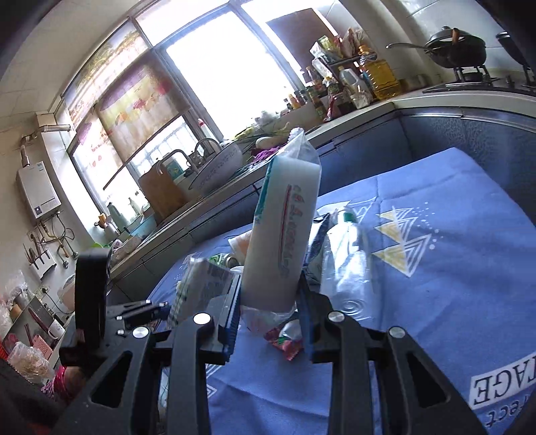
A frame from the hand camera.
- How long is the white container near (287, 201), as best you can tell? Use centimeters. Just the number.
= 8.3
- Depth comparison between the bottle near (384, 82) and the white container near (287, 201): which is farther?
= bottle
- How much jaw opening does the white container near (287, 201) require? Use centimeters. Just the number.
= 2.9
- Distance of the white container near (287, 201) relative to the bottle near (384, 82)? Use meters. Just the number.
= 1.207
